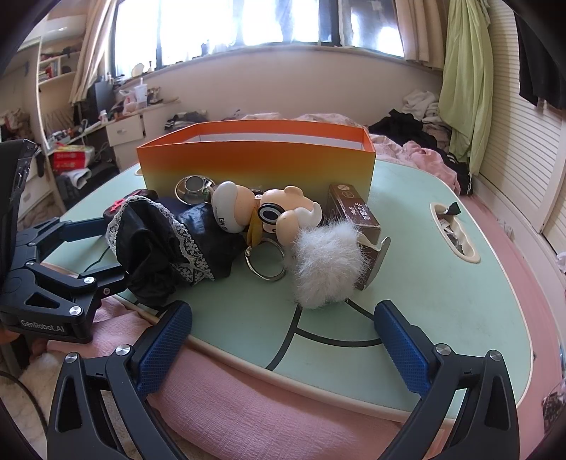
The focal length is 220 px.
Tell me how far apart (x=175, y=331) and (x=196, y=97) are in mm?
1639

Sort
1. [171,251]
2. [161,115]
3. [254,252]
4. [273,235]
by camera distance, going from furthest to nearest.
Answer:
[161,115] > [254,252] > [273,235] > [171,251]

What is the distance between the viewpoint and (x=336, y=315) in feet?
0.38

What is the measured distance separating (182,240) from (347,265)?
83 millimetres

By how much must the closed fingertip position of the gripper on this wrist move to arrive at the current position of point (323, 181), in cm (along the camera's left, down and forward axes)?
(-3.0, -8.2, 3.0)

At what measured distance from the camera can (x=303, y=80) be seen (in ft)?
3.48

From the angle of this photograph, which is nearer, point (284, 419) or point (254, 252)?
point (284, 419)

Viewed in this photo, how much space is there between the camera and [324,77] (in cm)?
102.4

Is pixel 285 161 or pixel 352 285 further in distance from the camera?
pixel 285 161

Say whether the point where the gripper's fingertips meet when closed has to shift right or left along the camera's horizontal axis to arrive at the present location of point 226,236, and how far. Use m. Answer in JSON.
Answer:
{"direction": "left", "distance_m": 0.034}

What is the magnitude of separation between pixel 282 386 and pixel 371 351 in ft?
0.16

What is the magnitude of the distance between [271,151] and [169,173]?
0.366 ft

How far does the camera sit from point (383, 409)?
69 millimetres

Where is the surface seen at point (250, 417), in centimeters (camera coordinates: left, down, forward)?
(1.4, 7.7, 7.1)

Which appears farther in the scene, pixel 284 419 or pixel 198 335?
pixel 198 335

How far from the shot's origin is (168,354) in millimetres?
76

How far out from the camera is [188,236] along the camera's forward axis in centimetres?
10.9

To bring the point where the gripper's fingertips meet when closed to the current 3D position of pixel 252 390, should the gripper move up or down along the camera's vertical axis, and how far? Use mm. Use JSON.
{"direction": "down", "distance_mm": 32}

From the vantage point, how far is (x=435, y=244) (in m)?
0.16

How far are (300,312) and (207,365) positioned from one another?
0.190 ft

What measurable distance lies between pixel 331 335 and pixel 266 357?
3.5 cm

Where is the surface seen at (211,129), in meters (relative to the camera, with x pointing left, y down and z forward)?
(0.108, -0.169, 0.289)

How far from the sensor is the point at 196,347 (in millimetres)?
98

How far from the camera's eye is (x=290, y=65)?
39.84 inches

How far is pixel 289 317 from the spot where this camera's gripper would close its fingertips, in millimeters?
16

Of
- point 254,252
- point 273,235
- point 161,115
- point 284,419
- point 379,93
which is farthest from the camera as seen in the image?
point 161,115

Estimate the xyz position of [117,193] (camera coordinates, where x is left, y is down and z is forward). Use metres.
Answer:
(0.250, -0.073, 0.255)
